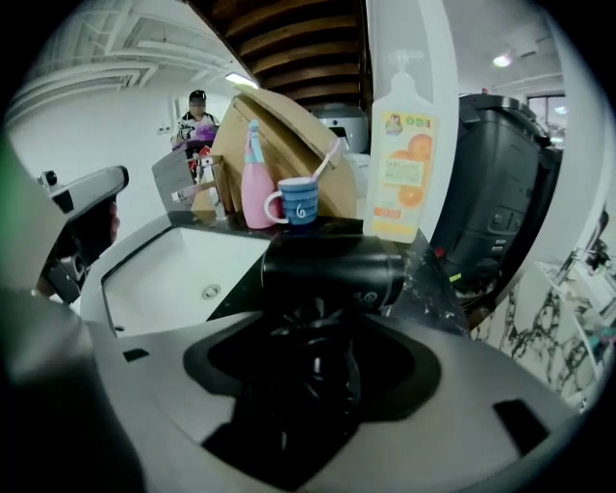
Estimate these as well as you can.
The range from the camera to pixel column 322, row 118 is 1005 mm.
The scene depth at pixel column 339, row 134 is 1034 mm.
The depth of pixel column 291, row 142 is 271 mm.
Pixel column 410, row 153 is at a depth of 159 mm.
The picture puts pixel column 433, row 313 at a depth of 124 mm.
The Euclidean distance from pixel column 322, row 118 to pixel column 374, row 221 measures 1272 mm.
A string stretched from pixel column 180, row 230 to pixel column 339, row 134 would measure 1274 mm.
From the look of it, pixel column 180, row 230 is 396 mm from the camera.
